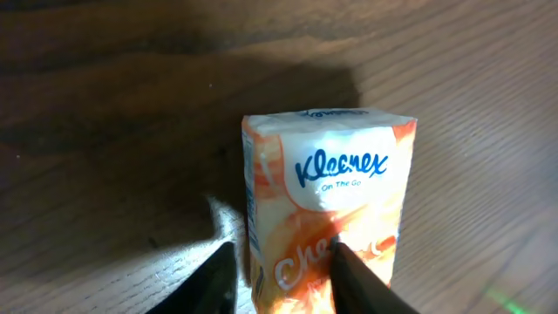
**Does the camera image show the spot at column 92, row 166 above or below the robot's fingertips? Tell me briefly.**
In the camera image, the spot at column 92, row 166 is above the robot's fingertips.

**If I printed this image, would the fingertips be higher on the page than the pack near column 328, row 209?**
No.

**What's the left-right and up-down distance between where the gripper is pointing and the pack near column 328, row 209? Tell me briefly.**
14 millimetres right and 23 millimetres up, roughly.

